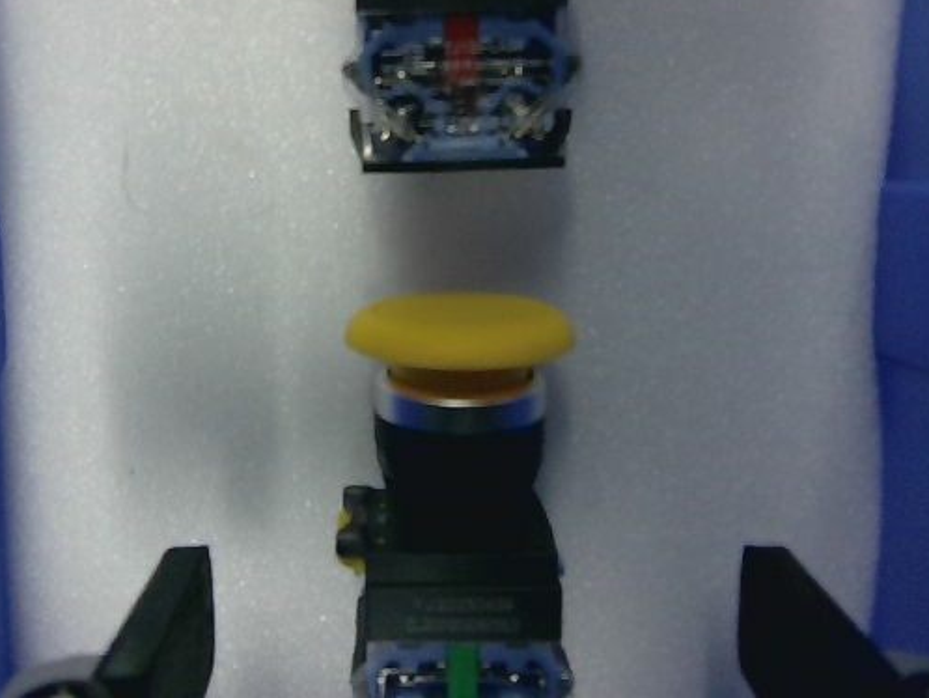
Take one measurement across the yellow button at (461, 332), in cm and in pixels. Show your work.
Physical size ≈ 4.2 cm
Edges: (347, 332), (573, 332)
Size in pixels = 573 - 347 = 226 px
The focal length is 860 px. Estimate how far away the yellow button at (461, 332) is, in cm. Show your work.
Distance = focal length * physical size / size in pixels = 860 * 4.2 / 226 = 16.0 cm
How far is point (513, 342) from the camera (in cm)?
14.5
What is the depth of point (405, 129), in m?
0.14
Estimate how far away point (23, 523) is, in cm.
17.2
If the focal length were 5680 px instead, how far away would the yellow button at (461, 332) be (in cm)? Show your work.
Distance = focal length * physical size / size in pixels = 5680 * 4.2 / 226 = 105.6 cm
